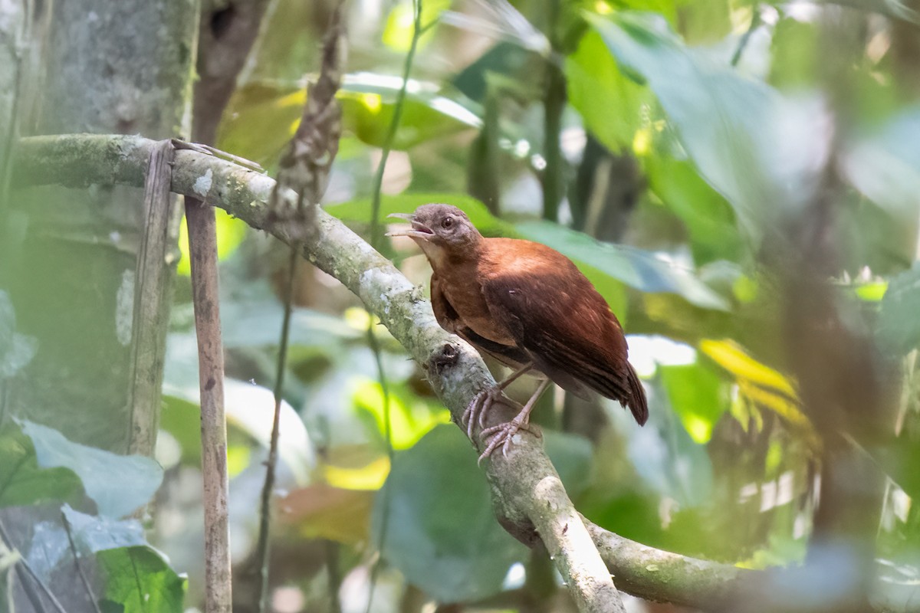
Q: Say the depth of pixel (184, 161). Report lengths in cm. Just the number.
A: 53.7
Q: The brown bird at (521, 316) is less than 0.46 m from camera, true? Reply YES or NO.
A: NO
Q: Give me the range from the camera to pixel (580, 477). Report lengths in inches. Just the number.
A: 26.2
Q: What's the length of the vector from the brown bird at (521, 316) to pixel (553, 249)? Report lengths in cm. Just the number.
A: 5.2
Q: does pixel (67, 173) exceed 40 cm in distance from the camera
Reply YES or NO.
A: YES
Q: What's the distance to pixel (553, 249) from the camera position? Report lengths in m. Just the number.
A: 0.635
